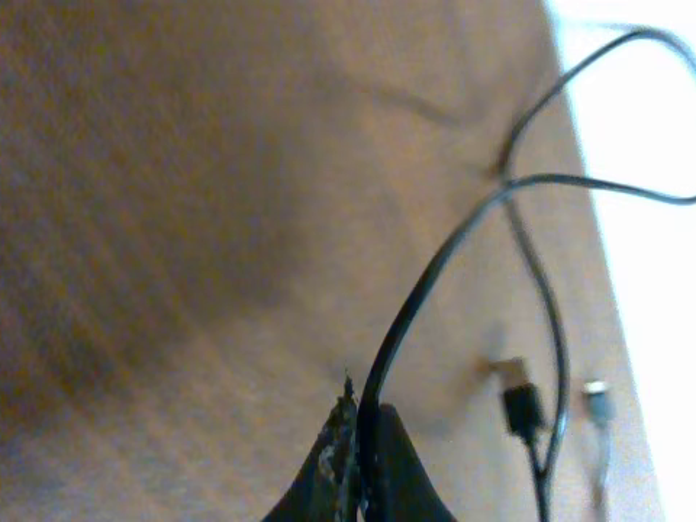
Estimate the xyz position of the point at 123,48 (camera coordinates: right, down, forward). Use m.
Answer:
(-0.051, -0.048, 0.109)

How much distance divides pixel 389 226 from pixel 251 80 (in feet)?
0.217

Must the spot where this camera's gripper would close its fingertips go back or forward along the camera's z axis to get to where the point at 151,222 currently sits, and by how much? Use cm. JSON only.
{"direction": "forward", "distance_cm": 1.8}

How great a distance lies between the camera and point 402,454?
7.1 centimetres

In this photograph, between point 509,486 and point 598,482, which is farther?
point 598,482

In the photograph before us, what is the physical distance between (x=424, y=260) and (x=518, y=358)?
0.090 meters

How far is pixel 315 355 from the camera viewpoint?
0.142m

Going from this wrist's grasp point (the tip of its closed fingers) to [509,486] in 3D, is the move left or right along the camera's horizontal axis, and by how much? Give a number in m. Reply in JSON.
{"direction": "right", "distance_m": 0.073}

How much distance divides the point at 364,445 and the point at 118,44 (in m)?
0.101

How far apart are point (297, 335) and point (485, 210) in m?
0.116

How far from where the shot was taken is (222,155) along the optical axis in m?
0.124

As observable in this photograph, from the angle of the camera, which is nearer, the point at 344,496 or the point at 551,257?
the point at 344,496

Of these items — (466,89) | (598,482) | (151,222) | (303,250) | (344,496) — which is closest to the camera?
(344,496)

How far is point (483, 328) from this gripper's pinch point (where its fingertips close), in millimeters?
126

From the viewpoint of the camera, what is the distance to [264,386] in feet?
0.431

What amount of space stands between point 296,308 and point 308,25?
0.086 metres

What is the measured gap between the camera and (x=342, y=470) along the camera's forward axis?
0.067 metres

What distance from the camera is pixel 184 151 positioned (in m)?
0.118

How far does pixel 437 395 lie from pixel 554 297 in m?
0.117

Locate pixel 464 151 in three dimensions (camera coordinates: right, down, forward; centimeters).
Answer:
(5.1, -4.7, 20.2)

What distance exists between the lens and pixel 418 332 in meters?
0.175

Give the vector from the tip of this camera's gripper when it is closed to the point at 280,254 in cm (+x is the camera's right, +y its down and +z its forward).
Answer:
(-2.3, -3.6, 4.0)

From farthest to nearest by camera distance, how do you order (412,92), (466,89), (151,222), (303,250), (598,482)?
(598,482)
(466,89)
(412,92)
(303,250)
(151,222)

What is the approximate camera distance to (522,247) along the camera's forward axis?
0.774ft

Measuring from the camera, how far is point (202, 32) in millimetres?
121

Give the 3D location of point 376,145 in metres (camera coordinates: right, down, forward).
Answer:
(0.010, -0.040, 0.163)
